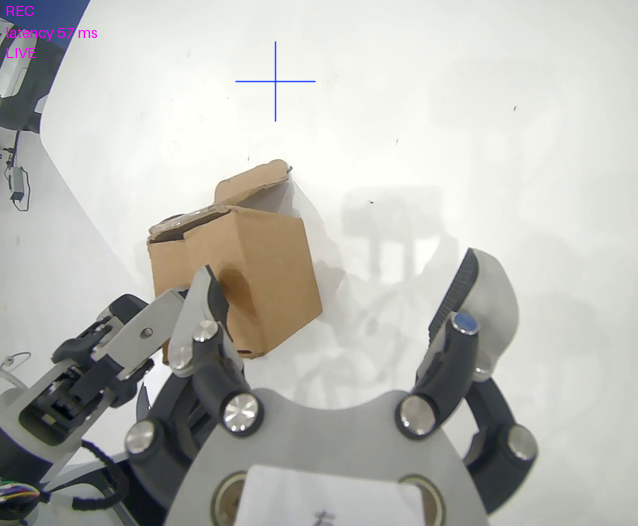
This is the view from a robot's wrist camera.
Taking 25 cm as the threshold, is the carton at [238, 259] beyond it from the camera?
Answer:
no
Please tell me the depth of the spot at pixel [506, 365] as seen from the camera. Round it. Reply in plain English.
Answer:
It's about 15 cm away.
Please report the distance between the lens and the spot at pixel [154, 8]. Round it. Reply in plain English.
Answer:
It's 25 cm away.
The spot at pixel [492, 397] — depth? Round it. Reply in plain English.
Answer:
It's about 8 cm away.
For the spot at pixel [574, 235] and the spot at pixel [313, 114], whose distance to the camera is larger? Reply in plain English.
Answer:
The spot at pixel [313, 114], by depth.
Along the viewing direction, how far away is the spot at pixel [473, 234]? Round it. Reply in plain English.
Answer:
Somewhere near 16 cm.
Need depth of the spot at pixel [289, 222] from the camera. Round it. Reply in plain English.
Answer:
Close to 18 cm.
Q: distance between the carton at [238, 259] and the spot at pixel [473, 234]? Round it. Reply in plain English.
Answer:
Best guess: 15 cm.
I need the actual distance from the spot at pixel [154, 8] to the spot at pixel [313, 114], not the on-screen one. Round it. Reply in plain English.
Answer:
~28 cm
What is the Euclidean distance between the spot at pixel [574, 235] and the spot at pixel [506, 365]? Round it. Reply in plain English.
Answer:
Approximately 9 cm.
